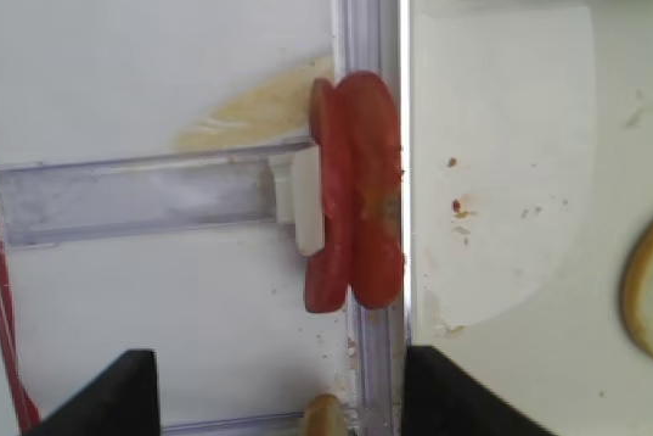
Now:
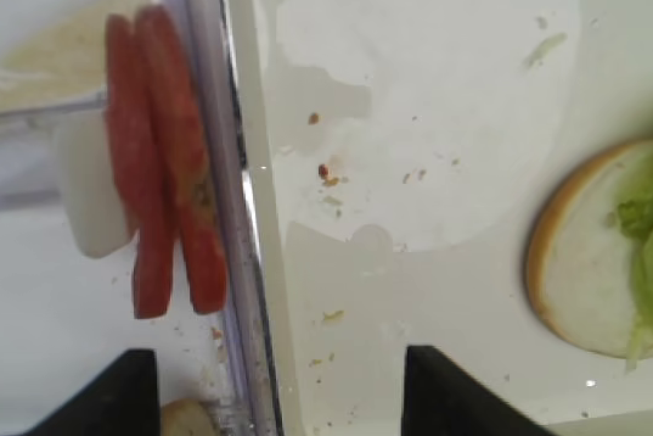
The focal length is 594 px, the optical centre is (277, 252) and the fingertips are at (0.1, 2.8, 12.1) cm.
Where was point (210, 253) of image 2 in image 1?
[395, 254]
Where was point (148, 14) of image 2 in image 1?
[364, 75]
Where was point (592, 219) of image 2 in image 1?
out of view
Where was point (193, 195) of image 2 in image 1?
[383, 209]
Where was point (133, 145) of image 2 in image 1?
[338, 171]
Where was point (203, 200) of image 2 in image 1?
[392, 214]
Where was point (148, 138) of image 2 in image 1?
[349, 166]
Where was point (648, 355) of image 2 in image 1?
out of view
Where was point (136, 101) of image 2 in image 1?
[344, 138]
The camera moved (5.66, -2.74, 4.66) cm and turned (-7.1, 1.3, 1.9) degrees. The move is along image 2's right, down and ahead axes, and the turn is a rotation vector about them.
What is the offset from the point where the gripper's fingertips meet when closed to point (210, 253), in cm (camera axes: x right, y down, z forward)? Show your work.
Match in image 1: (395, 254)
Lens distortion: small
Corrected for the turn = (395, 254) rotated by (7.1, -1.3, -1.9) degrees = (381, 176)
Disparity in x = 381 - 210 = 171 px
Pixels from centre = 381 - 277 = 104 px
Depth = (focal length · move right - pixels from centre · move ahead) / disparity = (594 · 5.66 - 104 · 4.66) / 171 = (3362.04 - 484.64) / 171 = 2877.4 / 171 = 16.8 cm
Right of the camera = (x - centre x) · depth / focal length = (210 - 277) · 16.8 / 594 = -1.9 cm
Down from the camera = (y - centre y) · depth / focal length = (253 - 252) · 16.8 / 594 = 0.0 cm
From the fingertips = (right, down, depth) - fingertips = (-1.9, 0.0, 16.8) - (0.1, 2.8, 12.1) = (-2.0, -2.8, 4.7) cm
Between the fingers? no
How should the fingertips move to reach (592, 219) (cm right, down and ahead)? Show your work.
Match in image 1: out of view, so can't triangulate
Estimated depth ≈ 21.8 cm
Right of the camera ≈ 11.4 cm
Down from the camera ≈ -1.2 cm
From the fingertips = (right, down, depth) - fingertips = (11.4, -1.2, 21.8) - (0.1, 2.8, 12.1) = (11.3, -4.0, 9.7) cm
Between the fingers? no
